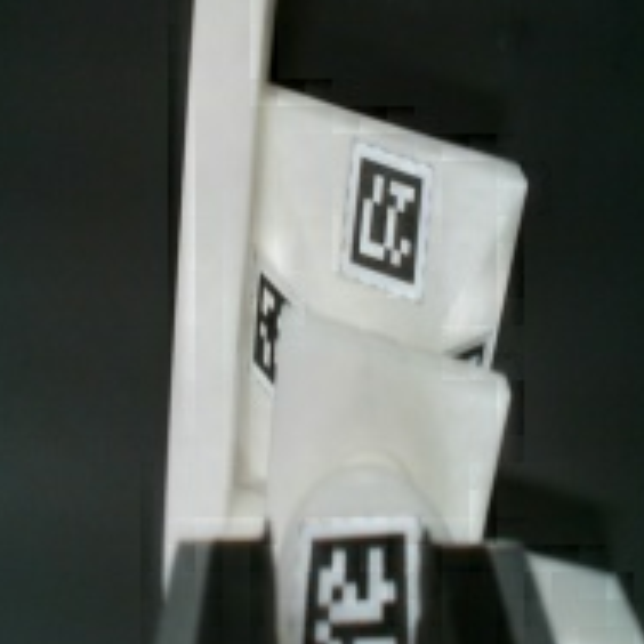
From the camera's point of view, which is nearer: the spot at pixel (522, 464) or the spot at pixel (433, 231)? spot at pixel (433, 231)
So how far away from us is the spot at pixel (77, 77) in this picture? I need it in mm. 185
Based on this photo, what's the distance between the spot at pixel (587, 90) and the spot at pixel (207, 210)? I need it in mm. 126
